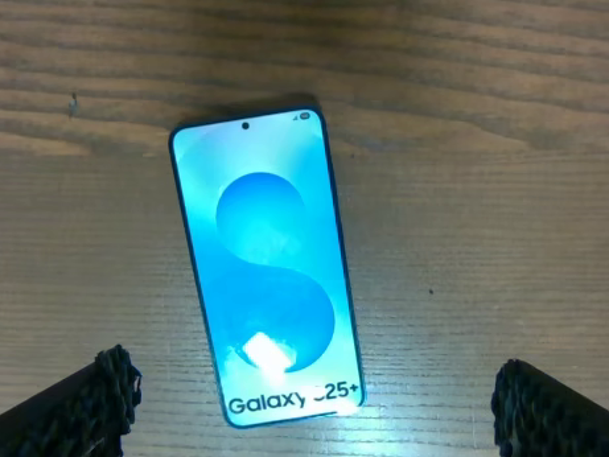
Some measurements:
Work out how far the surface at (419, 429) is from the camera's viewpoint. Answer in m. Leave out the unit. 0.233
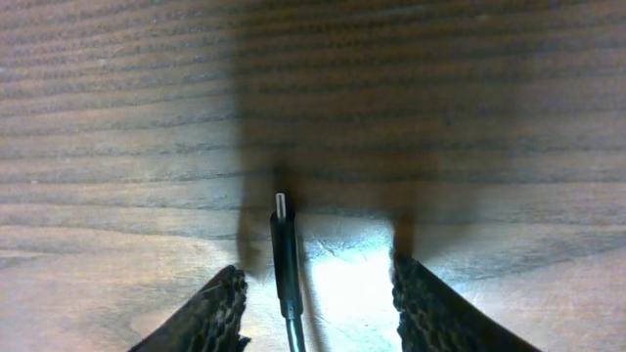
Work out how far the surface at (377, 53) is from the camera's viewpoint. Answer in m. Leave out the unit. 0.072
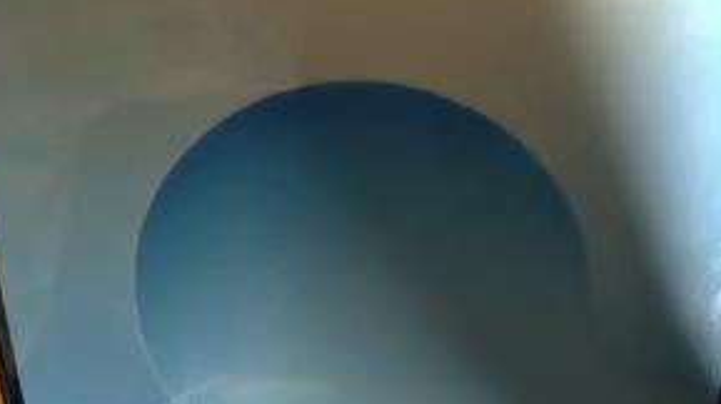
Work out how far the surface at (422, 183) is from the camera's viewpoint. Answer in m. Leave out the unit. 0.073
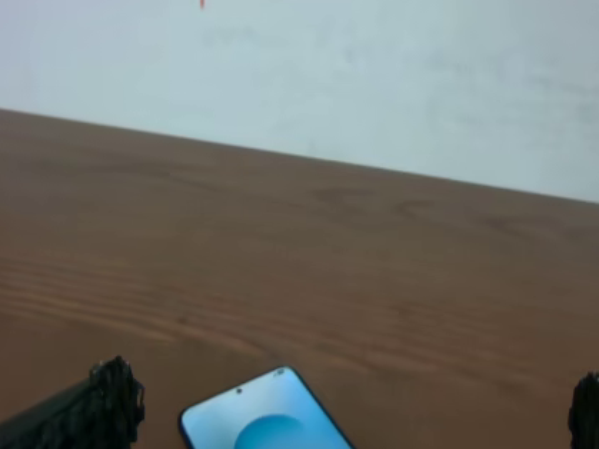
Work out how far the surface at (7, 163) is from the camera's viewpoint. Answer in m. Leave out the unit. 0.530
